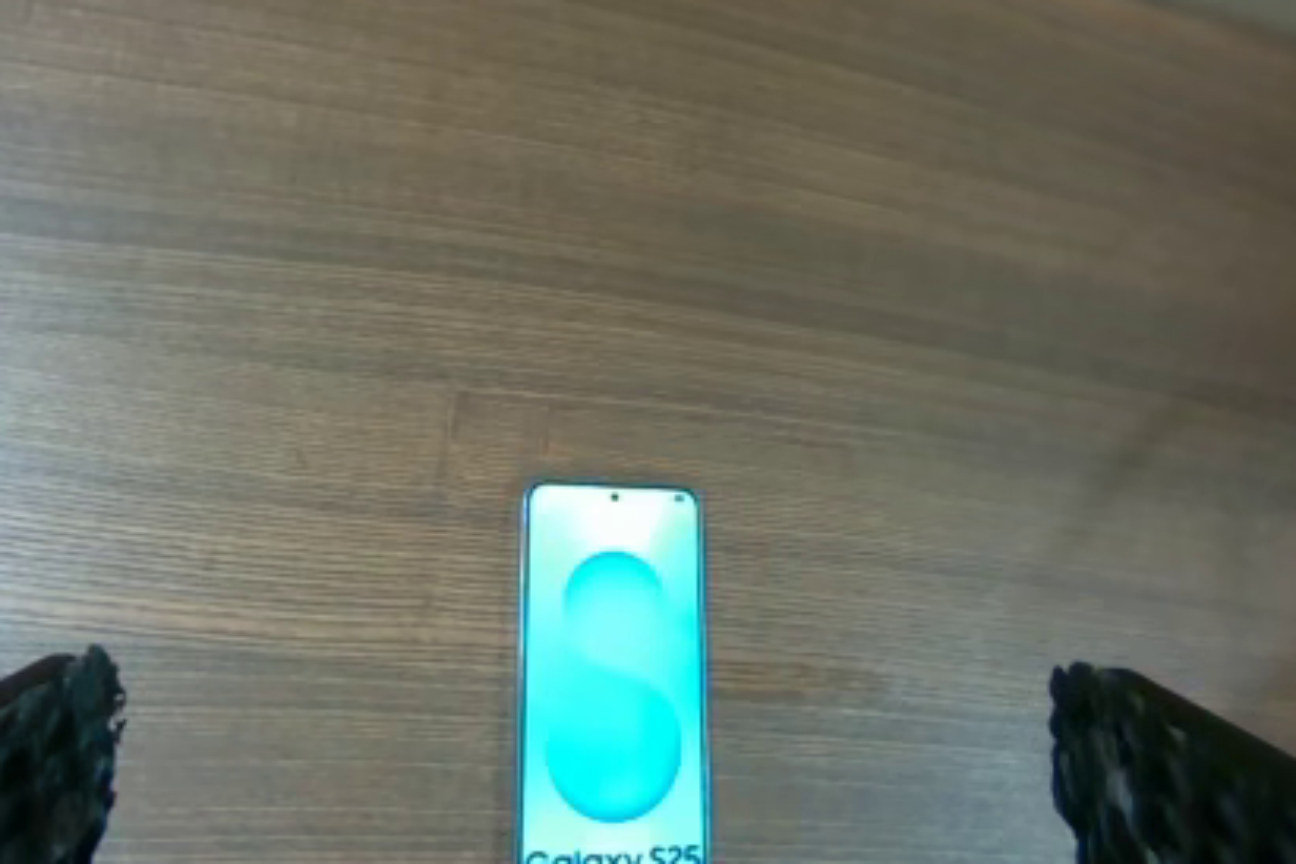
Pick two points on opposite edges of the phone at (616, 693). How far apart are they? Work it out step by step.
True size ≈ 7.1 cm
Edge pixels: (518, 693), (707, 693)
Size in the image = 707 - 518 = 189 px
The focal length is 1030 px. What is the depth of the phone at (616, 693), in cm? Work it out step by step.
Distance = focal length · true size / size in the image = 1030 · 7.1 / 189 = 38.7 cm
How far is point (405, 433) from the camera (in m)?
0.38
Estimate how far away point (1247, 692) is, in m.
0.46
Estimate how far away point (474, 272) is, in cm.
40.9
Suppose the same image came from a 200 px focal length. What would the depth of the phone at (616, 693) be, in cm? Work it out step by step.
Distance = focal length · true size / size in the image = 200 · 7.1 / 189 = 7.5 cm
